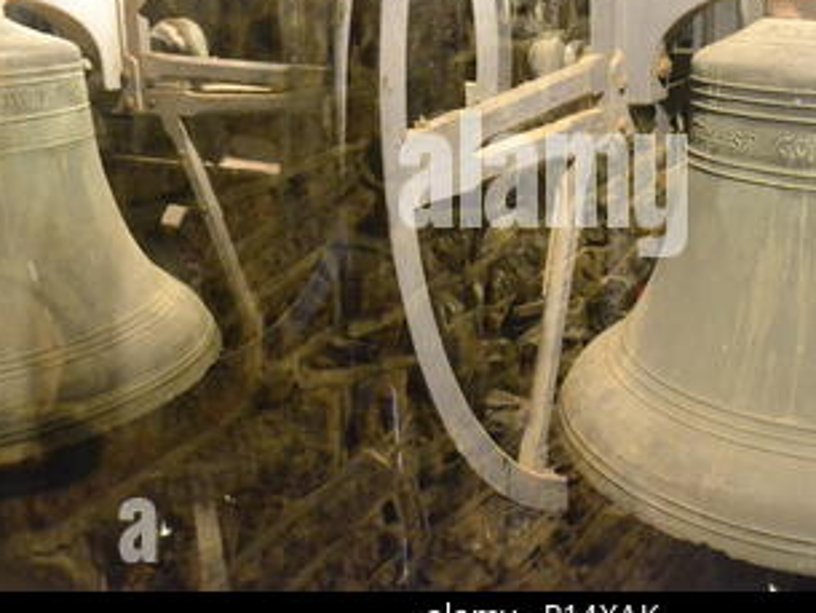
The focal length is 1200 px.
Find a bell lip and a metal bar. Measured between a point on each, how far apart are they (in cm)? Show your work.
Bell lip: pixel (798, 547), depth ≈ 181.8 cm
Metal bar: pixel (552, 322), depth ≈ 257.0 cm
Gap across the image ≈ 45.8 cm
Depth gap = 257.0 − 181.8 = 75.2 cm
Distance = √(gap across the image² + depth gap²) = √(45.8² + 75.2²) = 88.0 cm
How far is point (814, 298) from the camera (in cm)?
193.6
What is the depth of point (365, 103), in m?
1.84
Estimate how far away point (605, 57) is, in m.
2.50
